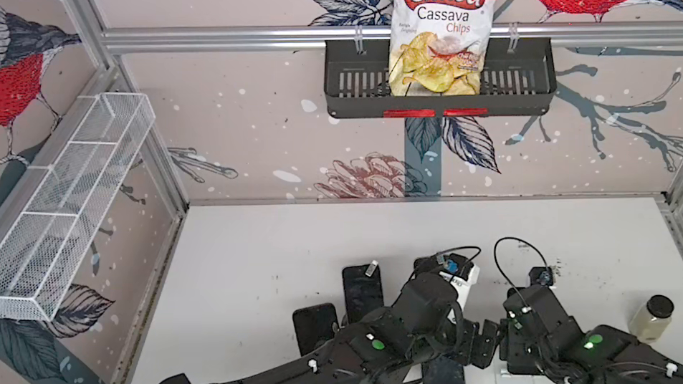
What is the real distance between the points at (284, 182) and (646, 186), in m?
0.870
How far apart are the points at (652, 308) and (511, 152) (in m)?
0.464
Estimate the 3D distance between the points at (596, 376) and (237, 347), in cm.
67.0
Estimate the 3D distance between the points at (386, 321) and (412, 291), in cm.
5.6
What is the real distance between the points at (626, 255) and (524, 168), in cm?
30.1
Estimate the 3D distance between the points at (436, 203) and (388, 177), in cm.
13.1
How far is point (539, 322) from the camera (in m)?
0.660
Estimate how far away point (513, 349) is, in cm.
78.3
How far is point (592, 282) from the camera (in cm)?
108.2
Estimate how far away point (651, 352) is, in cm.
58.7
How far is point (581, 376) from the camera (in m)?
0.599
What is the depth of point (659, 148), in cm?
117.9
